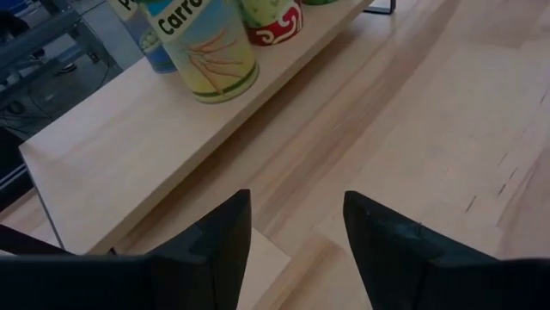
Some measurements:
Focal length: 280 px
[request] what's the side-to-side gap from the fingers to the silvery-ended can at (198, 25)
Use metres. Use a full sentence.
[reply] Laterally, the silvery-ended can at (198, 25) lies away from the gripper tips by 0.064 m left.
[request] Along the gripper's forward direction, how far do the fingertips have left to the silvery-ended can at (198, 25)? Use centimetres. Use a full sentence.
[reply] Looking down the gripper's axis, the fingertips are behind the silvery-ended can at (198, 25) by 11.1 cm.
